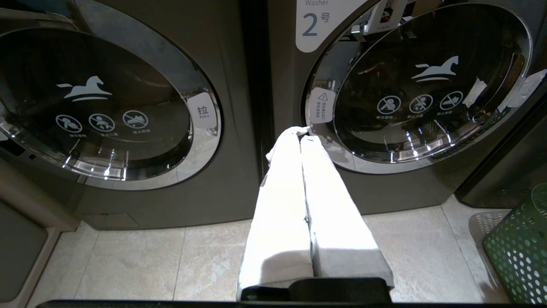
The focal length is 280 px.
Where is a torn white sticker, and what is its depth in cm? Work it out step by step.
Position in the image: (322, 96)
Edges: (308, 104), (332, 107)
Apparent size = √((332 − 308)² + (107 − 104)²) = 24 px
Actual size ≈ 5.5 cm
Distance from the camera = focal length × actual size / apparent size = 280 × 5.5 / 24 = 64.2 cm
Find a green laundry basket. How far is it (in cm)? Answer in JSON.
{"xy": [515, 242], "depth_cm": 81.9}
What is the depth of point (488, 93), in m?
0.647
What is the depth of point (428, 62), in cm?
56.7
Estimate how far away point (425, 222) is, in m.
1.053
